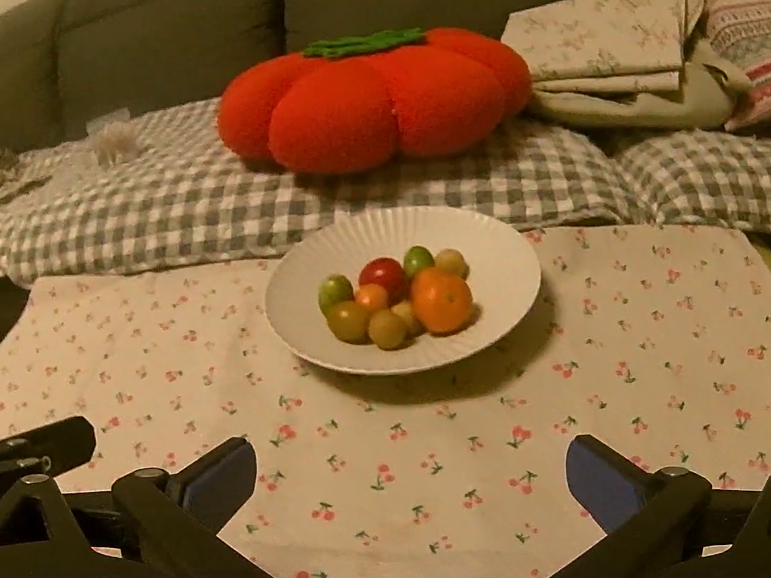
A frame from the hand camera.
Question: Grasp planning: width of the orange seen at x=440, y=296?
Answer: 0.041 m.

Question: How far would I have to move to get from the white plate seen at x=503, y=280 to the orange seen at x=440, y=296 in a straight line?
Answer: 0.067 m.

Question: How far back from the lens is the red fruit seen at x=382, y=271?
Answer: 0.417 m.

